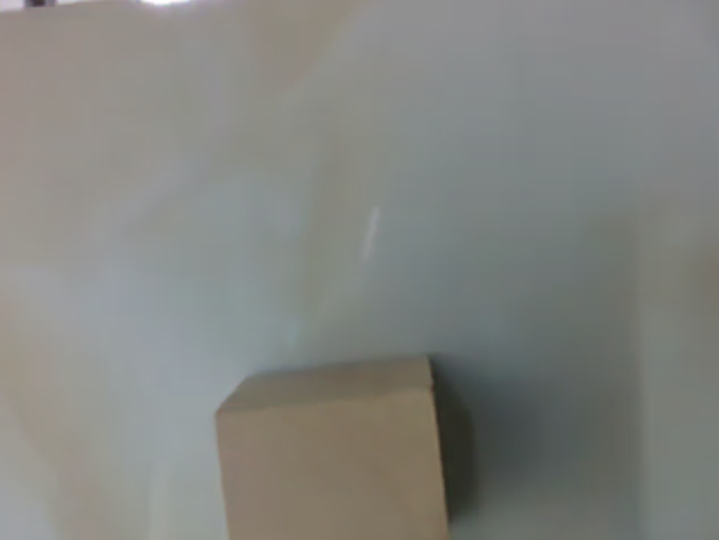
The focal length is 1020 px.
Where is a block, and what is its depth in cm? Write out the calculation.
Pixel: (327, 429)
Edges: (224, 503), (440, 476)
Size in the image = √((440 − 224)² + (503 − 476)²) = 218 px
True size ≈ 5.8 cm
Depth = focal length × true size ÷ size in the image = 1020 × 5.8 ÷ 218 = 27.1 cm
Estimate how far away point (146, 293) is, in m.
0.324
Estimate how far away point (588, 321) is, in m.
0.327
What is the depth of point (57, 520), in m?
0.334
